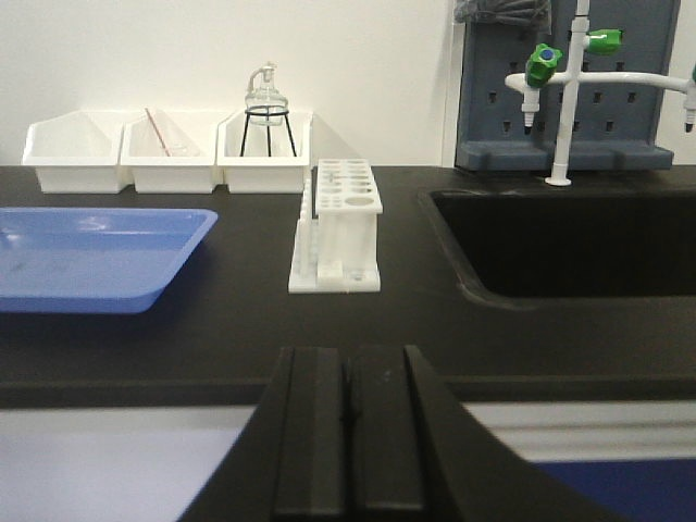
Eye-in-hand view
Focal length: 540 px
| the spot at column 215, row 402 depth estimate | 446 mm |
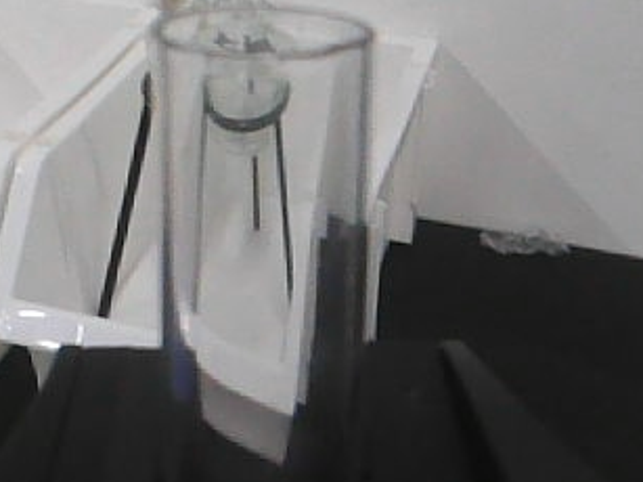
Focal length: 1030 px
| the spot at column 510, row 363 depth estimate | 524 mm |
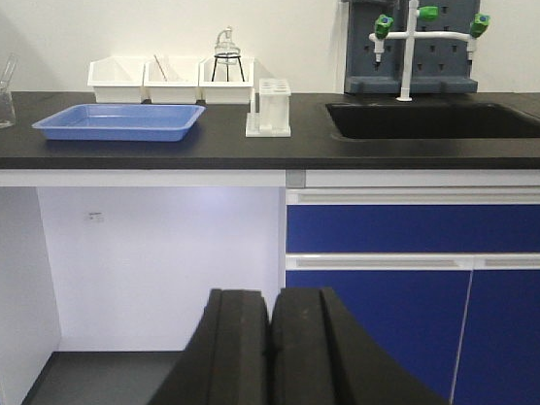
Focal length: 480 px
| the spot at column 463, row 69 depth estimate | 1546 mm |
